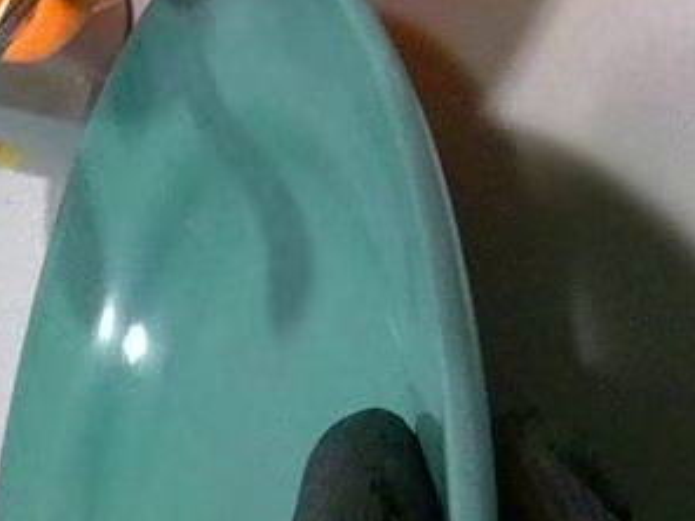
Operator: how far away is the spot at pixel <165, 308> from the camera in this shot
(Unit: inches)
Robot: Close to 8.4 in.
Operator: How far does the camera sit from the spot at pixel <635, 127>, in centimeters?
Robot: That's 12.6 cm.
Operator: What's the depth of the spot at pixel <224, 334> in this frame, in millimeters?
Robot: Close to 187 mm.
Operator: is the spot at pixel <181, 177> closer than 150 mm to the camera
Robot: no
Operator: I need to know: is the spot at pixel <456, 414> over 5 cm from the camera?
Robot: yes
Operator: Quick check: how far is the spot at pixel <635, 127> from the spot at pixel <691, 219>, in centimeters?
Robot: Estimated: 1.7 cm.
